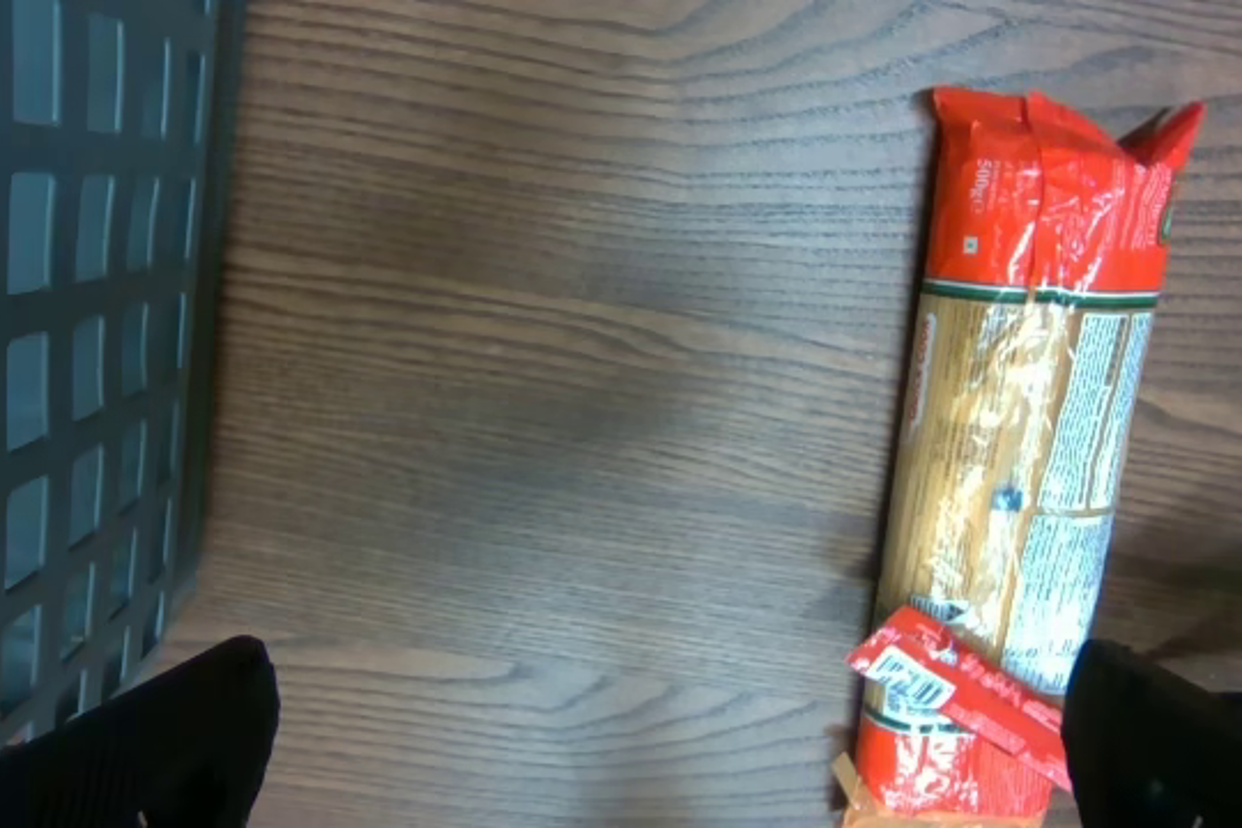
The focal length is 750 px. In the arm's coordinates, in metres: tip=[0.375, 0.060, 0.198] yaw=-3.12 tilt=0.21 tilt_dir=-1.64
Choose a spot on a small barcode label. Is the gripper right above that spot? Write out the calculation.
Small barcode label: pixel (909, 679)
Where the gripper would land: (647, 375)
Offset right in the image ~ 0.106 m
Offset up in the image ~ -0.119 m
Image right, in the arm's axes = (cos(yaw), sin(yaw)) = (cos(-3.12), sin(-3.12)) = (-1.000, -0.022)
Image up, in the arm's axes = (-sin(yaw), cos(yaw)) = (0.022, -1.000)
Move = offset right * image right + offset up * image up = 0.106 * (-1.000, -0.022) + (-0.119) * (0.022, -1.000) = (-0.109, 0.117) m
New position = tip + move = (0.375, 0.060) + (-0.109, 0.117) = (0.266, 0.177) m
Length of the move = sqrt((-0.109)**2 + 0.117**2) = 0.160 m
Lined up (within 0.02 m)? 0.160 >= 0.02, so no
